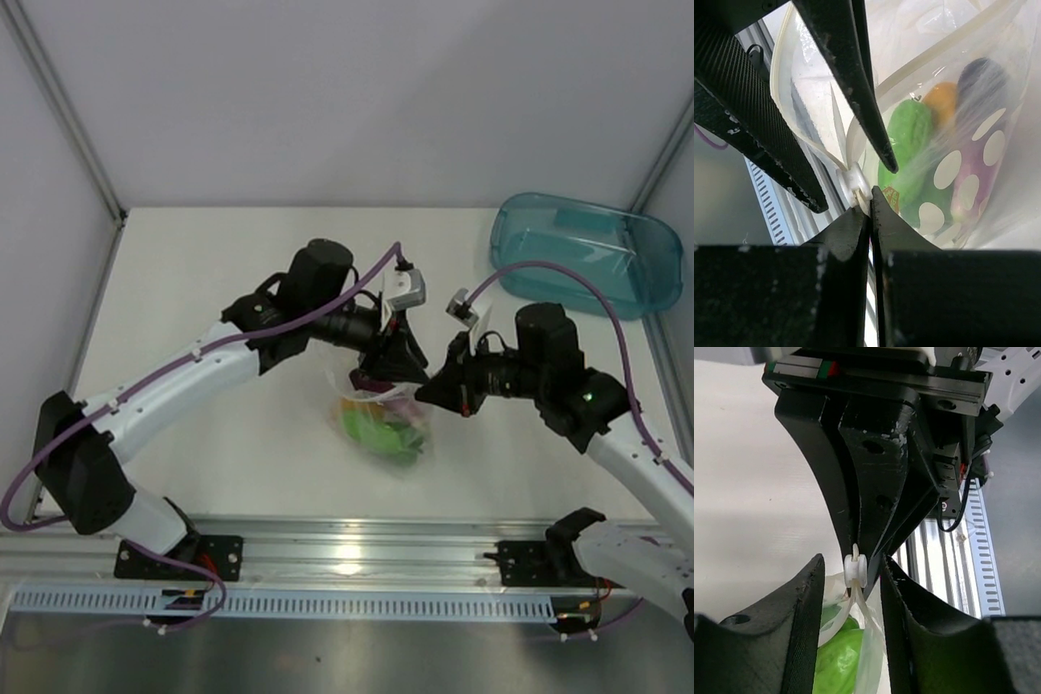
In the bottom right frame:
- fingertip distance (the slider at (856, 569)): 0.8 cm.
